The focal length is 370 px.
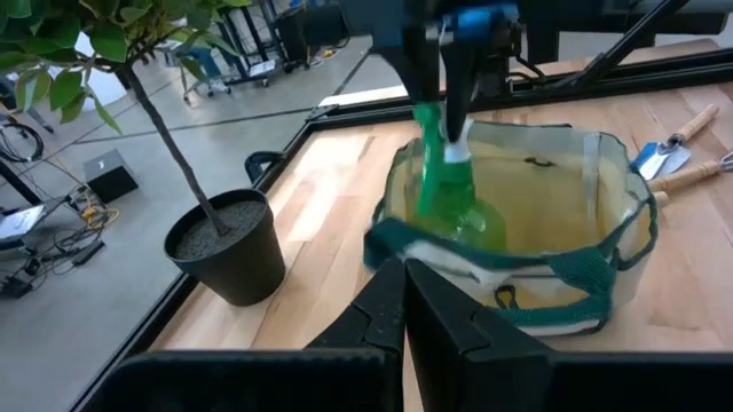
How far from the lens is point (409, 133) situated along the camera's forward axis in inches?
26.18

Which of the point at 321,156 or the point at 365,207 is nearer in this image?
the point at 365,207

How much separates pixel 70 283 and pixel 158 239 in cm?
54.9

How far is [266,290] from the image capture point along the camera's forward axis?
0.430 meters

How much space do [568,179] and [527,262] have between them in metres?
0.123

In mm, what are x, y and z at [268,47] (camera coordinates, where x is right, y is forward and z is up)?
(-1256, 4580, 2009)

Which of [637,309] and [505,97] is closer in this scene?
[637,309]

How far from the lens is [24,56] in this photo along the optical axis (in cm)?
23.0

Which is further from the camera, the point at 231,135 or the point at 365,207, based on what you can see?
the point at 231,135

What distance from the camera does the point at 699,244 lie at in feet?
1.118

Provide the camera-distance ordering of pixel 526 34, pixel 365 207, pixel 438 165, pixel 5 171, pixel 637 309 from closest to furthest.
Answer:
pixel 438 165 → pixel 637 309 → pixel 365 207 → pixel 526 34 → pixel 5 171

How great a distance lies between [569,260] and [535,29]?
828 mm

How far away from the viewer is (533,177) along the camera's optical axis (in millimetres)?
314

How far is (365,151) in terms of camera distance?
653 millimetres

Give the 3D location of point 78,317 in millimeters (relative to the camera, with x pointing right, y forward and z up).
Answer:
(-1543, 1943, -574)

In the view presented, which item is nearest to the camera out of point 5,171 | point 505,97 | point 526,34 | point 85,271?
point 505,97

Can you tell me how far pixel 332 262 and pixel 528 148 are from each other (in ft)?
0.846

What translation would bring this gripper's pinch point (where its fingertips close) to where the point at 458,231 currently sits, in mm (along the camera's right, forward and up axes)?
(56, 168, 2)

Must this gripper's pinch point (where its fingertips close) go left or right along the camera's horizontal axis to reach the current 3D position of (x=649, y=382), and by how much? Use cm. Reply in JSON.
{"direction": "right", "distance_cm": 1.7}

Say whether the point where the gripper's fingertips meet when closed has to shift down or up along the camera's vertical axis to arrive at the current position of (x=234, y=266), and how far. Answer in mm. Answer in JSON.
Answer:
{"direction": "down", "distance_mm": 39}

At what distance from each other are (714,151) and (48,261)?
3320 millimetres

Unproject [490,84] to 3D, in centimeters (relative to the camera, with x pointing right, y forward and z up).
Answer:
(20.5, 62.8, 21.3)

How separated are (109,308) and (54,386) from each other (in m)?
0.408

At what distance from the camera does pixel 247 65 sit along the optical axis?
175.09 inches

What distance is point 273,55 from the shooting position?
4.593 m

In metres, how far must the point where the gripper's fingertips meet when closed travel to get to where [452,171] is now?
0.176

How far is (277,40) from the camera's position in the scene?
435.9cm
